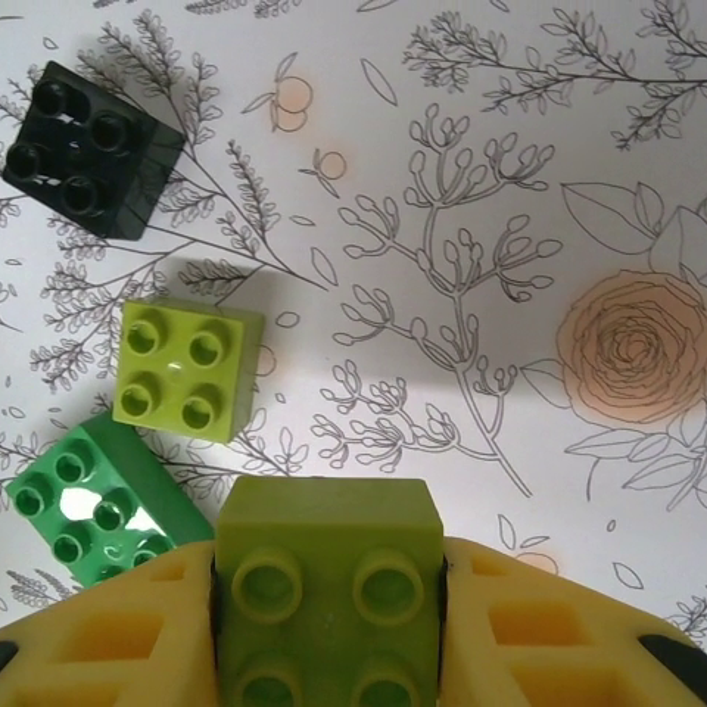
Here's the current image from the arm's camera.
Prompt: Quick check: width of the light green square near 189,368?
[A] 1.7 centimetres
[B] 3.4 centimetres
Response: [B]

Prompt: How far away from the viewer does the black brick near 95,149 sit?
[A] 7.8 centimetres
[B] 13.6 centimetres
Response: [B]

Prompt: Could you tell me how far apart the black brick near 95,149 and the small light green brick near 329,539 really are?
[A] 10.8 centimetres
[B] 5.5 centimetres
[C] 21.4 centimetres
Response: [A]

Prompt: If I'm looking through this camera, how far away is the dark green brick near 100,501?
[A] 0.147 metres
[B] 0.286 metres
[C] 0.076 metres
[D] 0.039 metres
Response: [A]

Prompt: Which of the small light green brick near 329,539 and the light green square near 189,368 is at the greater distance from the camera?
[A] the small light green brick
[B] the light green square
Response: [B]

